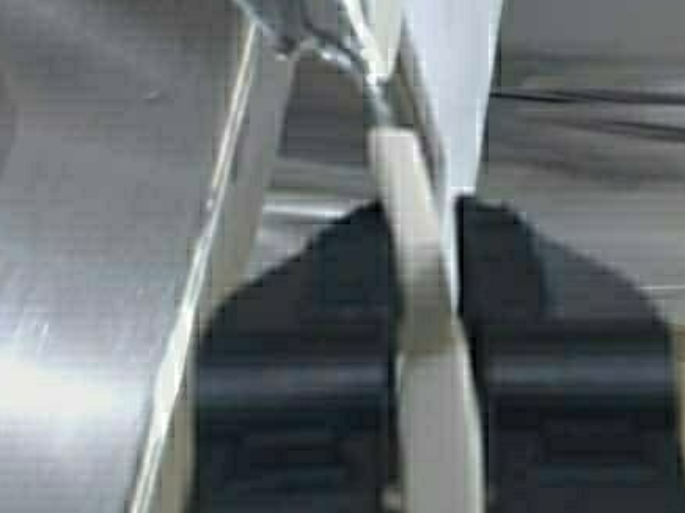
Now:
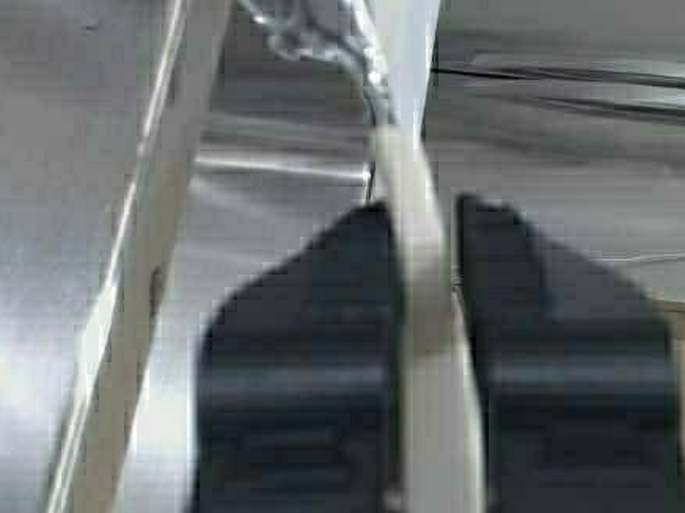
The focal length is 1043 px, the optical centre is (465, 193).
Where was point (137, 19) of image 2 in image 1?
[201, 84]
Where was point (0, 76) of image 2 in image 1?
[63, 144]
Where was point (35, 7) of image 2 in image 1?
[98, 72]
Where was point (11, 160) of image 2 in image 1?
[74, 232]
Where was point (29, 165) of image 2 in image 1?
[92, 237]
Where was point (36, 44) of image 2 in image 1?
[99, 111]
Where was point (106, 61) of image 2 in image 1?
[169, 128]
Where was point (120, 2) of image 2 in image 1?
[183, 66]
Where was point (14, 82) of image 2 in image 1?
[77, 150]
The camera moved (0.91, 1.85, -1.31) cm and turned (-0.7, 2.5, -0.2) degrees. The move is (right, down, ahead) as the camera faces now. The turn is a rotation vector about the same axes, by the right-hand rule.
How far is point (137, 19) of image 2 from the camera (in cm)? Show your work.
In image 1: (201, 84)
Lens distortion: small
Without the rotation = (201, 84) rotated by (0.7, -2.5, 0.2) degrees = (152, 69)
Disparity in y = 69 - 19 = 50 px
Pixels from centre = 69 - 193 = -124 px
Depth = (focal length × move down - pixels from centre × move ahead) / disparity = (1043 × 1.85 - (-124) × (-1.31)) / 50 = (1929.55 - 162.44) / 50 = 1767.11 / 50 = 35.3 cm
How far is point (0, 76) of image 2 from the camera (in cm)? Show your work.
In image 1: (63, 144)
Lens distortion: small
Without the rotation = (63, 144) rotated by (0.7, -2.5, 0.2) degrees = (10, 129)
Disparity in y = 129 - 76 = 53 px
Pixels from centre = 129 - 193 = -64 px
Depth = (focal length × move down - pixels from centre × move ahead) / disparity = (1043 × 1.85 - (-64) × (-1.31)) / 53 = (1929.55 - 83.84) / 53 = 1845.71 / 53 = 34.8 cm
